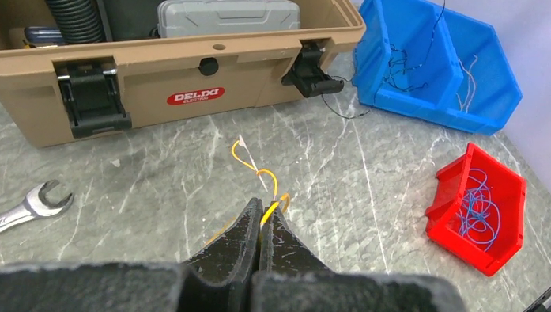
**Along the viewing direction, how far away is the grey box @ 226,15? [millimeters]**
442 millimeters

**What's the 3D distance the open tan case @ 151,81 to the black hose @ 65,7? [millimeters]**
131 millimeters

**what's the gap in depth from the wrench @ 5,219 to the red bin @ 443,191
[millimeters]**
202 millimeters

**What is the distance between the camera and the surface at 160,10? [millimeters]**
416 millimeters

**Out of the black hose @ 65,7 and the surface at 436,87, which is closer in?**
The black hose @ 65,7

